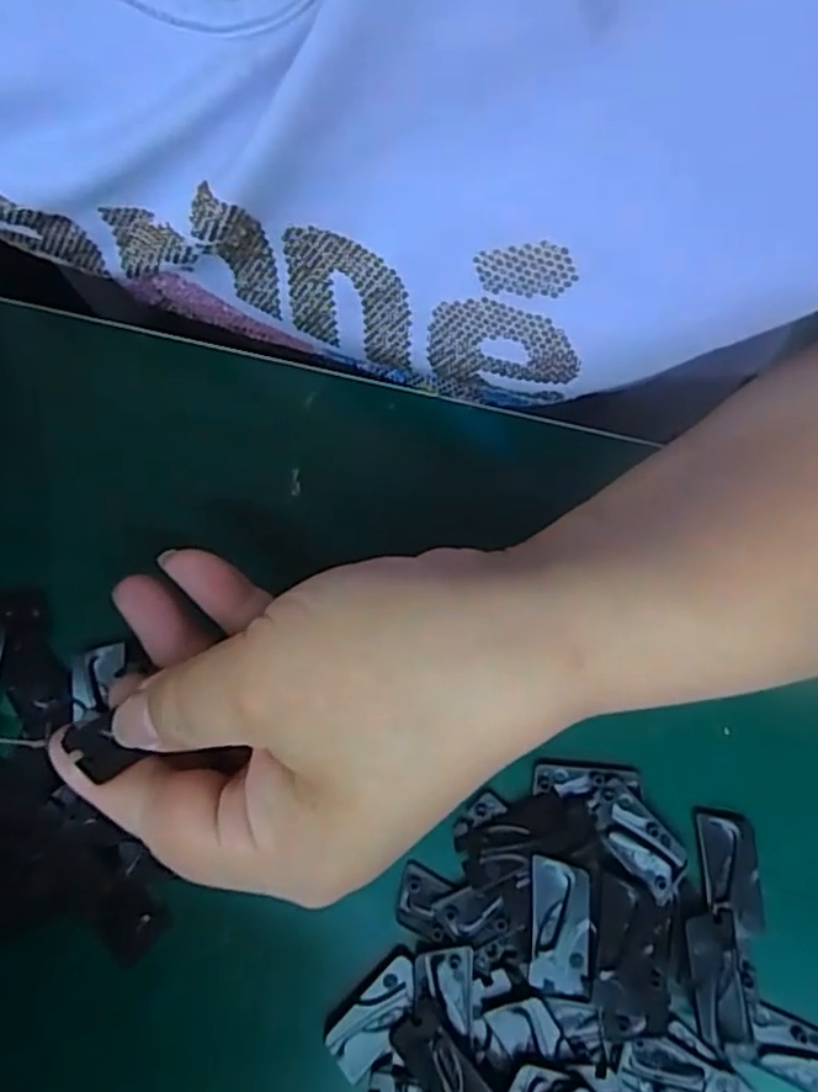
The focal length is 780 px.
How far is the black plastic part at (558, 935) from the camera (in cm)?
22.1
